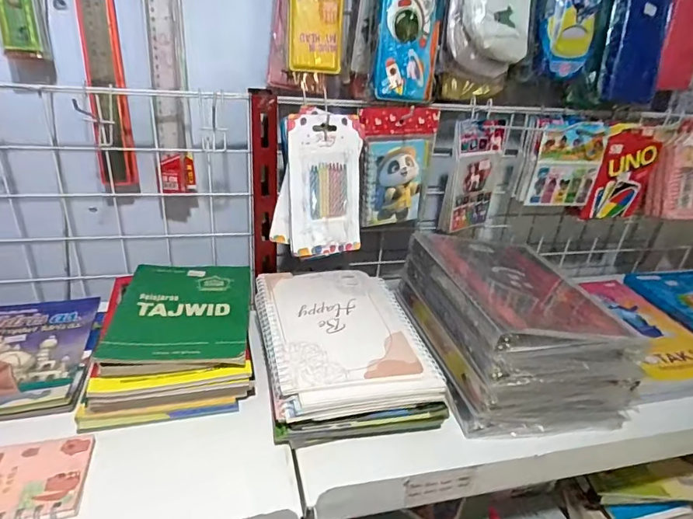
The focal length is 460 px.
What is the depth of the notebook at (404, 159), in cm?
58.4
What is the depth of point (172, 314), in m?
0.506
